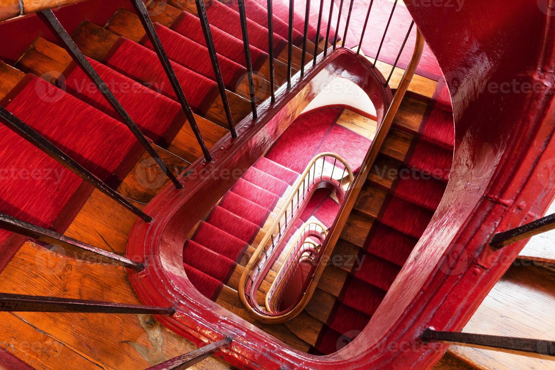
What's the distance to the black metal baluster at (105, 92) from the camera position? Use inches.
Estimated at 48.7 inches.
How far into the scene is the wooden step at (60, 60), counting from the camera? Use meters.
That's 2.048 meters.
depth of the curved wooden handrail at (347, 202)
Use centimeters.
Estimated at 262.1 centimeters.
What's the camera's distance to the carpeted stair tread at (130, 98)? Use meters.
Approximately 1.936 meters.
